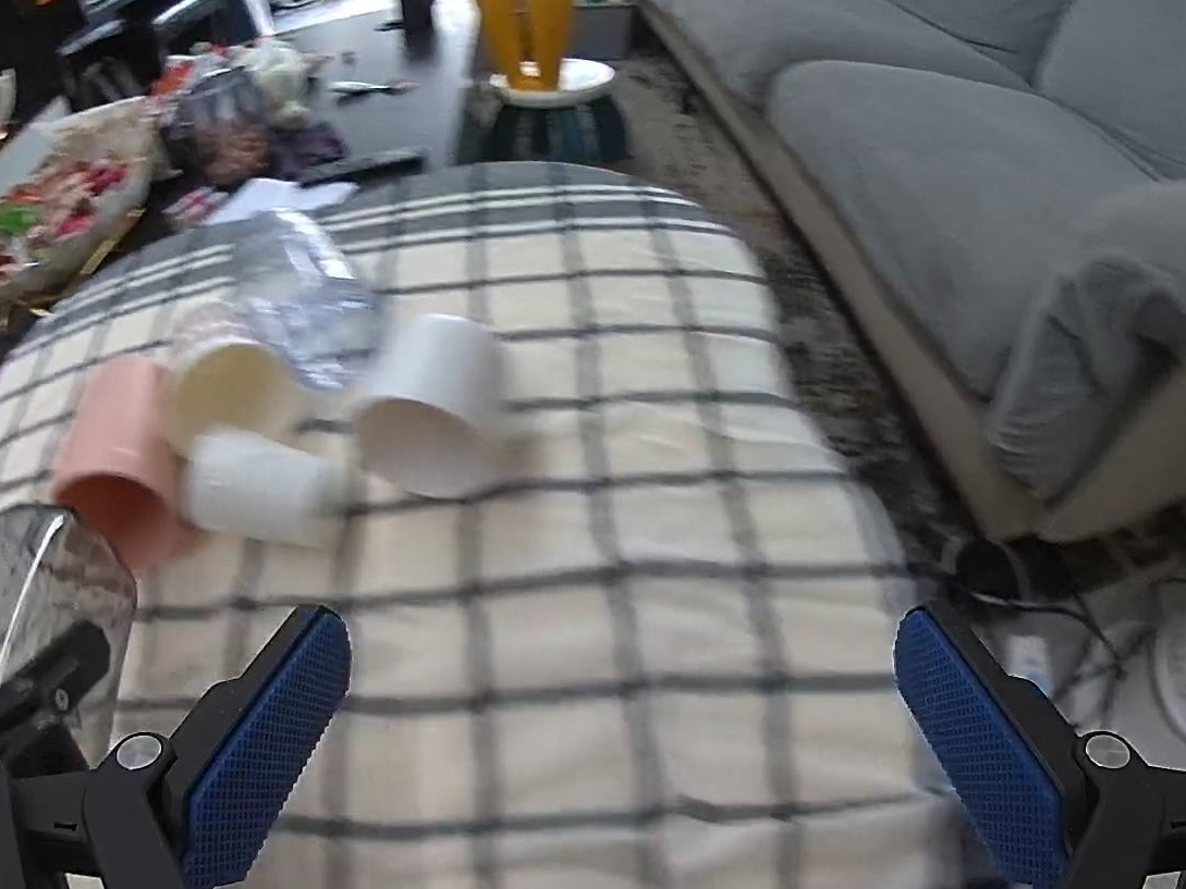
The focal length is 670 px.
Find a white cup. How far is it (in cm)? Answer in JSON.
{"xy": [427, 414], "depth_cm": 26.3}
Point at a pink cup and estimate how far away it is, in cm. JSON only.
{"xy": [131, 458], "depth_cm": 24.1}
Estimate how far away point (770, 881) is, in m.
0.190
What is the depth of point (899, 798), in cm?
20.7
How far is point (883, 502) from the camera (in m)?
0.883
